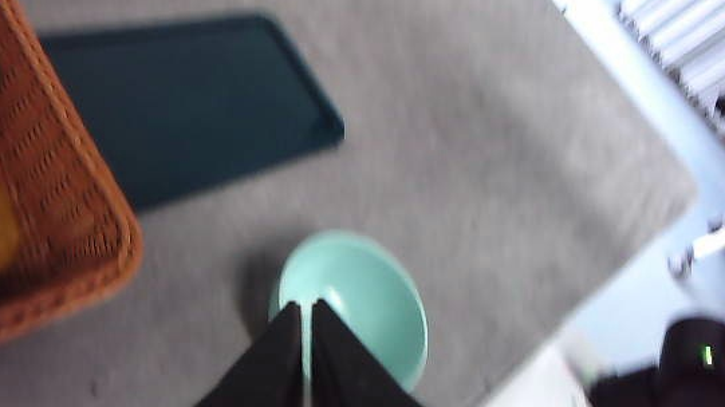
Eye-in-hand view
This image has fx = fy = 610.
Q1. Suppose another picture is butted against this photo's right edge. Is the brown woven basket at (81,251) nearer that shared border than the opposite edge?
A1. no

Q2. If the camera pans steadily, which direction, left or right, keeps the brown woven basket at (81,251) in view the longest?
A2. left

